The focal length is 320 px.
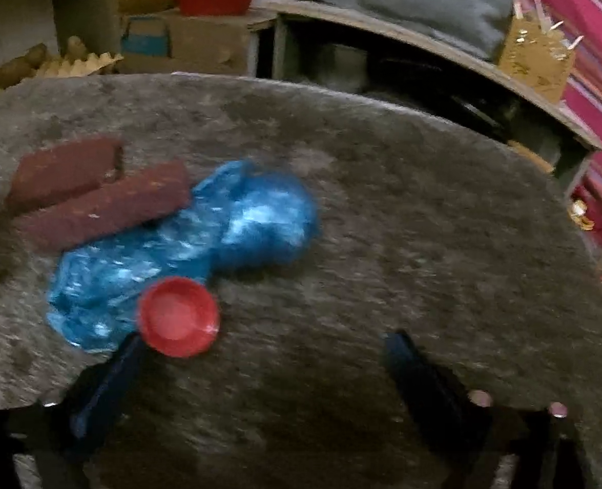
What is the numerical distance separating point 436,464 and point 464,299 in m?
0.088

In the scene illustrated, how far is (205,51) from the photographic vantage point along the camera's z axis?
0.503 metres

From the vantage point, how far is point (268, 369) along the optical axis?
0.118 m

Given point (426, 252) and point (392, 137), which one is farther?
point (392, 137)

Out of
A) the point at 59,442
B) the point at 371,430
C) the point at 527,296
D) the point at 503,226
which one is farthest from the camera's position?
the point at 503,226

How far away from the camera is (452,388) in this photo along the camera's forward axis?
0.077 metres

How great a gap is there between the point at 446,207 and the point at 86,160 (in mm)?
252

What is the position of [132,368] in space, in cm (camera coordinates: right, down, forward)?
(-5.5, 4.2, 8.9)

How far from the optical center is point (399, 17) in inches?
21.50

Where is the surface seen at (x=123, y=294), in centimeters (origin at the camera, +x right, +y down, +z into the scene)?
(-7.0, 2.0, 11.0)

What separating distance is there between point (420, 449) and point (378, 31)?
625 millimetres

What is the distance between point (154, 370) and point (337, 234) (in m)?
0.114

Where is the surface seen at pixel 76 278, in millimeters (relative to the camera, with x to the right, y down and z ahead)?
(-92, 14, 105)

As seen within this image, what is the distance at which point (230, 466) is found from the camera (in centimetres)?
9.1

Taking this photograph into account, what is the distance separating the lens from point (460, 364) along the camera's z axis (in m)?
0.130

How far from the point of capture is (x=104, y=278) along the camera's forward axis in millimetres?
108

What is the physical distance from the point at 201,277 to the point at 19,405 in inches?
4.18

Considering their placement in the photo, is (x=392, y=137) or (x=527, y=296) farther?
(x=392, y=137)

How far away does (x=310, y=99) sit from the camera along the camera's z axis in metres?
0.270

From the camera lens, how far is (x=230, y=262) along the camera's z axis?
0.424 feet

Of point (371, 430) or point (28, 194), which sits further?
point (28, 194)

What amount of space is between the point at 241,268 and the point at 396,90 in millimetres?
753

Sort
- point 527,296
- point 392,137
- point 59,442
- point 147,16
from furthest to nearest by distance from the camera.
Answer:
point 147,16 > point 392,137 > point 527,296 > point 59,442
